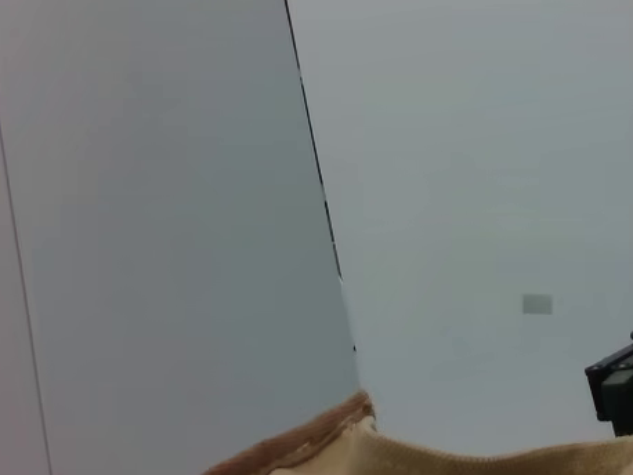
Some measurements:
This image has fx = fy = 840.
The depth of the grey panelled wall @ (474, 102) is 90.5cm.
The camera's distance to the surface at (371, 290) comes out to 89.5cm.
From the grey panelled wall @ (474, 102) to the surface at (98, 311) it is 49.1cm.
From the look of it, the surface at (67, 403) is 55.2cm from the camera.
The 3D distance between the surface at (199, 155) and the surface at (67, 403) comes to 25.0cm.
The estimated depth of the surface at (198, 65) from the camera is 74.4cm.
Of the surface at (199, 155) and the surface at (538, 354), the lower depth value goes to the surface at (199, 155).
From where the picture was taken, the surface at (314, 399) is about 80.1cm away.
